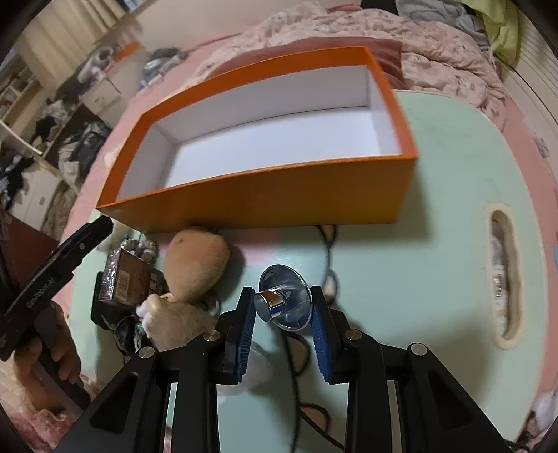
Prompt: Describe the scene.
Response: A black gripper is over a pale green surface, near a shiny rounded object. An open orange-brown container with a white inside stands behind it, and a pile of brown, beige and dark items lies to the left. Pink patterned fabric and a cluttered room are in the background.

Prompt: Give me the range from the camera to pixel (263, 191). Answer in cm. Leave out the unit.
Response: 13.2

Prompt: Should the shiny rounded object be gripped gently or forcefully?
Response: Gently

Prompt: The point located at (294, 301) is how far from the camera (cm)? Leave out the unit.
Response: 11.7

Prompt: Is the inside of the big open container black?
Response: White

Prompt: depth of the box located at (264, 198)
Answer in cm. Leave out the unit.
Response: 14.0

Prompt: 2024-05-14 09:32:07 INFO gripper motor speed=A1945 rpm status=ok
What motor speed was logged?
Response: A1945 rpm

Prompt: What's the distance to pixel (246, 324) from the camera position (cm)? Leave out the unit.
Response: 8.7

